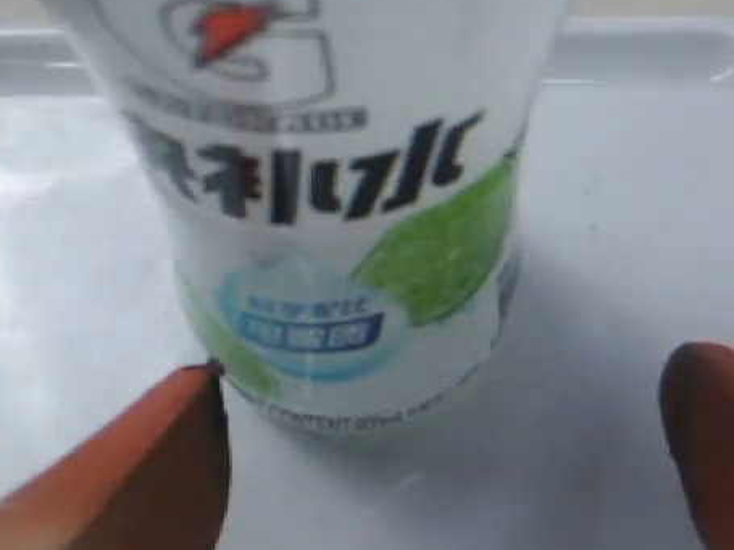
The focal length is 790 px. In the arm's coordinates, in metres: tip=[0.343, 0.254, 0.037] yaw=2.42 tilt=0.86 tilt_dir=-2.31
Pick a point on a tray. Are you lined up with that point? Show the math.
Tray: at (697, 205)
Spot straight below the gripper: (432, 481)
Error right in the image ≈ 0.068 m
Error up in the image ≈ 0.071 m
Image right, in the arm's axes = (cos(yaw), sin(yaw)) = (cos(2.42), sin(2.42)) = (-0.751, 0.661)
Image up, in the arm's axes = (-sin(yaw), cos(yaw)) = (-0.661, -0.751)
Move = error right × image right + error up × image up = 0.068 × (-0.751, 0.661) + 0.071 × (-0.661, -0.751) = (-0.098, -0.008) m
New position = tip + move = (0.343, 0.254) + (-0.098, -0.008) = (0.245, 0.246) m
Distance to move = √((-0.098)² + (-0.008)²) = 0.098 m
Lined up (within 0.02 m)? 0.098 ≥ 0.02, so no
